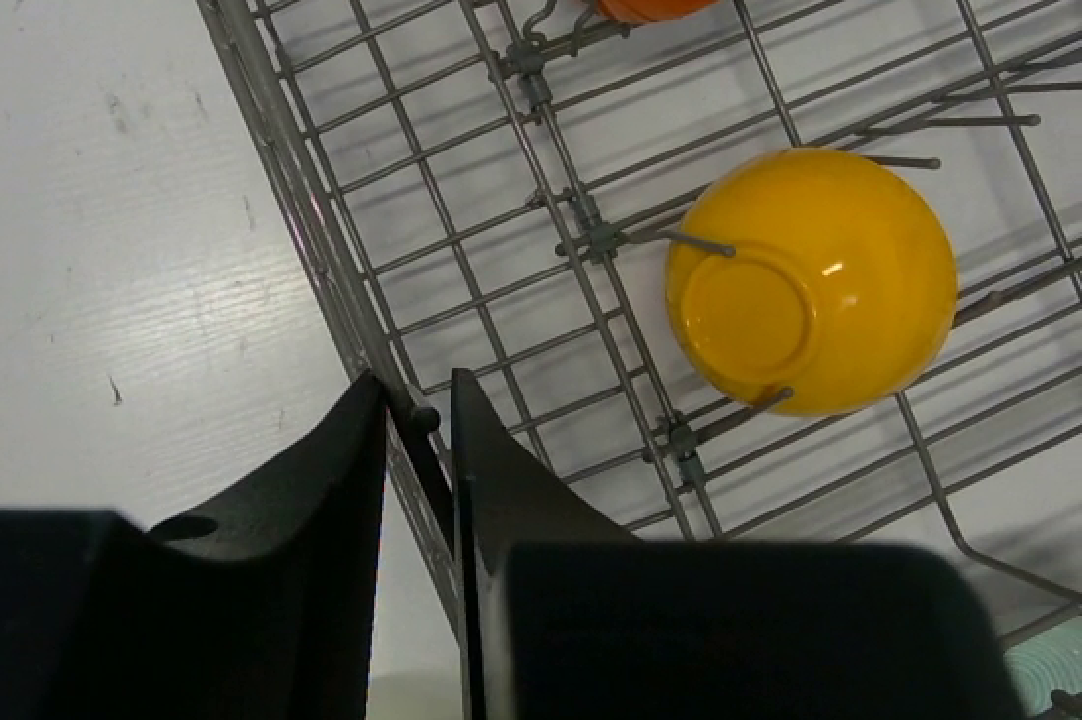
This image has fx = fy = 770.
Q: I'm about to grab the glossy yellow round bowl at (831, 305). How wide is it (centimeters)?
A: Probably around 10.4 cm.
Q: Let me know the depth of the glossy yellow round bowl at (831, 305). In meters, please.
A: 0.269 m, roughly.
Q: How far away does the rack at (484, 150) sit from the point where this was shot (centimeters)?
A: The depth is 37.9 cm.
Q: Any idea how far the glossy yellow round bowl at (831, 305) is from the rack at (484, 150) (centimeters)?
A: Around 17.7 cm, point to point.
